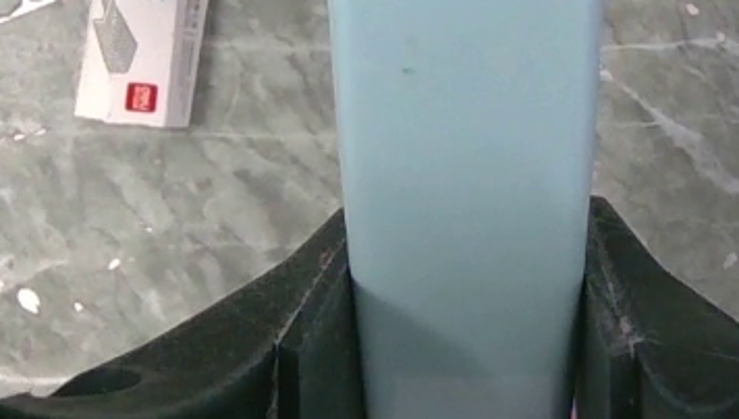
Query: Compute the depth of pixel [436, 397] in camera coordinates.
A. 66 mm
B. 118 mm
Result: B. 118 mm
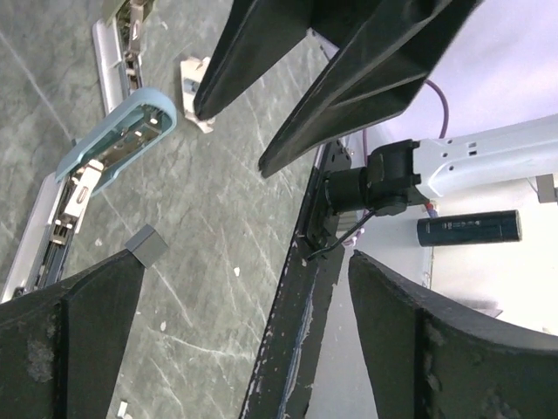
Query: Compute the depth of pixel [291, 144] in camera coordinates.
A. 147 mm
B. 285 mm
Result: A. 147 mm
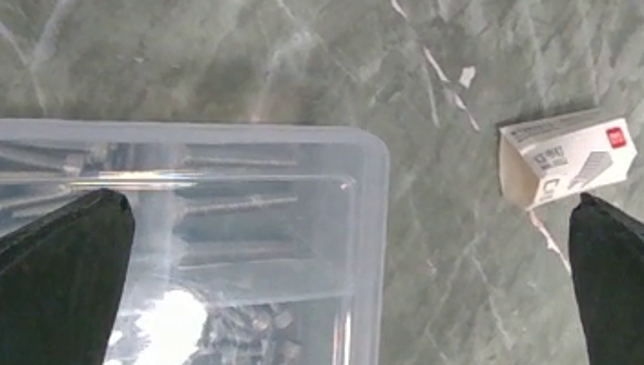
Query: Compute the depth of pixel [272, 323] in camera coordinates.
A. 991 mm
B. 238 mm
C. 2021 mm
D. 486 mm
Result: B. 238 mm
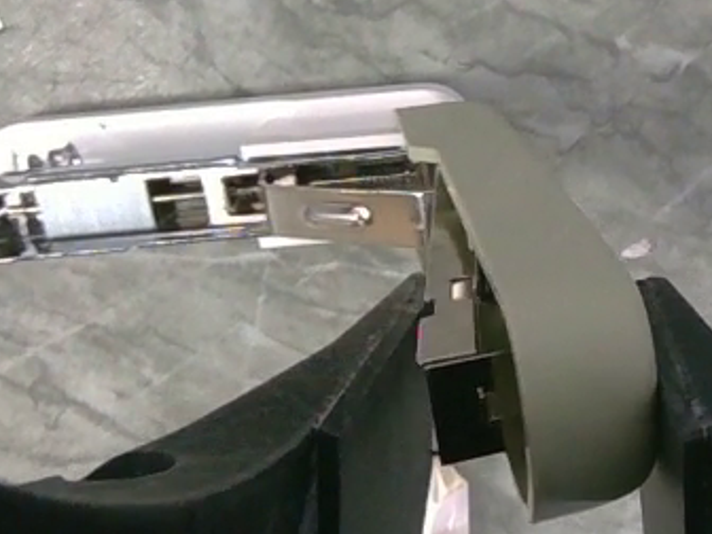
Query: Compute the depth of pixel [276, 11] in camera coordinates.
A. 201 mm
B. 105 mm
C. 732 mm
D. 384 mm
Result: A. 201 mm
